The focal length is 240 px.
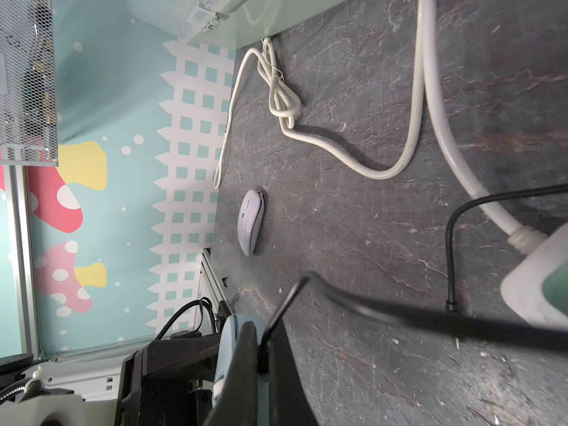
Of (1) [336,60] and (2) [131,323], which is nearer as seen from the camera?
(1) [336,60]

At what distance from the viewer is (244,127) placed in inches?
18.63

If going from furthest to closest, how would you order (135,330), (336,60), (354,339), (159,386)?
1. (135,330)
2. (336,60)
3. (354,339)
4. (159,386)

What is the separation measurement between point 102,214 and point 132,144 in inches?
6.97

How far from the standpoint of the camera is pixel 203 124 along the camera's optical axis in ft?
1.973

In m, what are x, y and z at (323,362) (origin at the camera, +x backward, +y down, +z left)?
(-0.274, 0.154, -0.041)

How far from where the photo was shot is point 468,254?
0.552 ft

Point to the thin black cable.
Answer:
[283,309]

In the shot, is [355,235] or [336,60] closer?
[355,235]

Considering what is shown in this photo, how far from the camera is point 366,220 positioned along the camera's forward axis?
0.760 feet

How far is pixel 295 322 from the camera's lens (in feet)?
1.043

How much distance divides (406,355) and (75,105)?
2.211ft

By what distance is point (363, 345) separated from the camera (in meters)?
0.232

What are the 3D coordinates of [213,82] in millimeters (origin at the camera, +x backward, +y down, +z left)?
(-582, -310, 182)

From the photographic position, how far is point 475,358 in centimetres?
16.5

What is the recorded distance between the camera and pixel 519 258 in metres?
0.149

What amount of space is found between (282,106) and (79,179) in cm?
50.3

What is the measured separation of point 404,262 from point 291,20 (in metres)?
0.296
